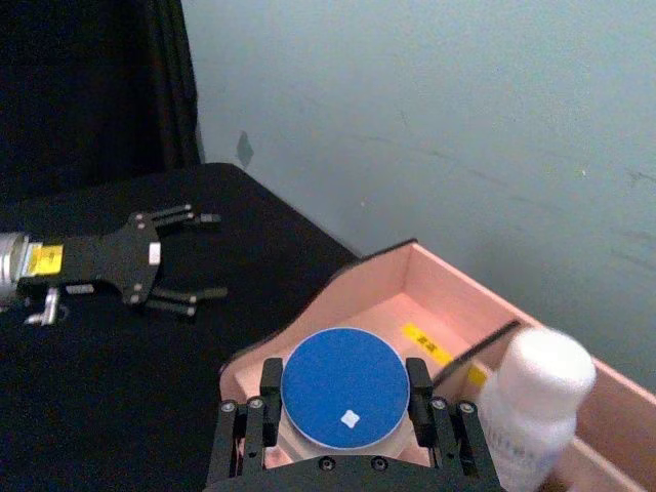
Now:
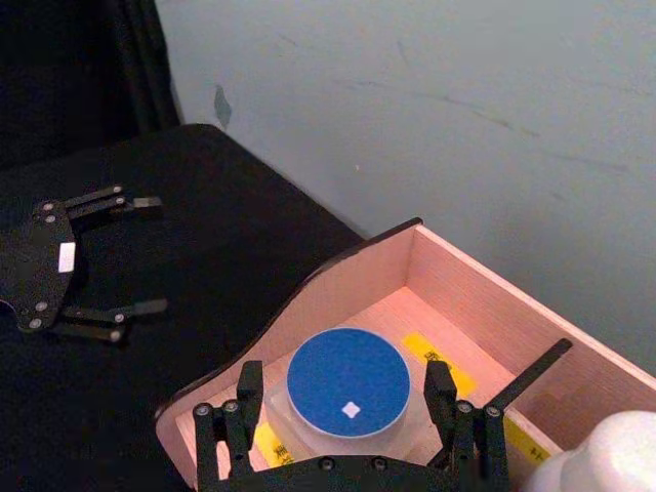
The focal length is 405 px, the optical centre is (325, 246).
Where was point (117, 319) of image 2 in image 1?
[191, 300]
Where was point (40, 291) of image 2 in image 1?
[137, 276]
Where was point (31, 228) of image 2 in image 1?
[128, 231]
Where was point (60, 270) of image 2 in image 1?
[150, 262]
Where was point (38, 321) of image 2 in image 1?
[136, 297]
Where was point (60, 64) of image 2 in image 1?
[105, 108]
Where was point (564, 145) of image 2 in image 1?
[520, 189]
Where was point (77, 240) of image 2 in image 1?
[160, 242]
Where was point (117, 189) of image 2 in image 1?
[187, 207]
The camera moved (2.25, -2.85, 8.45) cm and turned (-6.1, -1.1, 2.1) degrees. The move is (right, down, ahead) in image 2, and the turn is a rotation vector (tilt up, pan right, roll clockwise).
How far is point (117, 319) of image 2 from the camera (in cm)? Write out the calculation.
In image 1: (191, 300)
Lens distortion: small
With the camera's turn undone = (191, 300) rotated by (6.1, 1.1, -2.1) degrees = (202, 261)
Shift in x = 202 - 117 = 85 px
Pixels from centre = 202 - 325 = -123 px
Depth = (focal length * move right - pixels from centre * move ahead) / shift = (405 * 2.25 - (-123) * 8.45) / 85 = (911.25 - (-1039.35)) / 85 = 1950.6 / 85 = 22.9 cm
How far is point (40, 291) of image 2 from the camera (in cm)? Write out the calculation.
In image 1: (137, 276)
Lens distortion: small
With the camera's turn undone = (137, 276) rotated by (6.1, 1.1, -2.1) degrees = (147, 239)
Shift in x = 147 - 40 = 107 px
Pixels from centre = 147 - 325 = -178 px
Depth = (focal length * move right - pixels from centre * move ahead) / shift = (405 * 2.25 - (-178) * 8.45) / 107 = (911.25 - (-1504.1)) / 107 = 2415.35 / 107 = 22.6 cm
